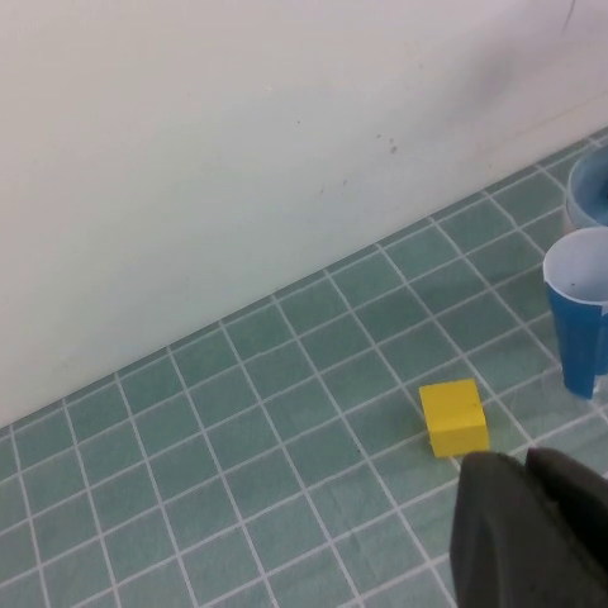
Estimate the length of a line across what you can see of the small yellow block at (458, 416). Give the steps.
Physical size: about 3.5 cm
Edges: (427, 423), (483, 412)
Size in the image = sqrt((483 - 427)^2 + (423 - 412)^2) = 57 px
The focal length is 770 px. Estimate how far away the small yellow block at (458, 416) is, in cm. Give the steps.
Distance = focal length * physical size / size in the image = 770 * 3.5 / 57 = 47.3 cm
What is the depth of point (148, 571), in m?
0.537
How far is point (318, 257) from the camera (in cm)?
65.6
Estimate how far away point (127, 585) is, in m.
0.535
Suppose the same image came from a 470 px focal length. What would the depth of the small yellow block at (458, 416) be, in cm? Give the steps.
Distance = focal length * physical size / size in the image = 470 * 3.5 / 57 = 28.9 cm
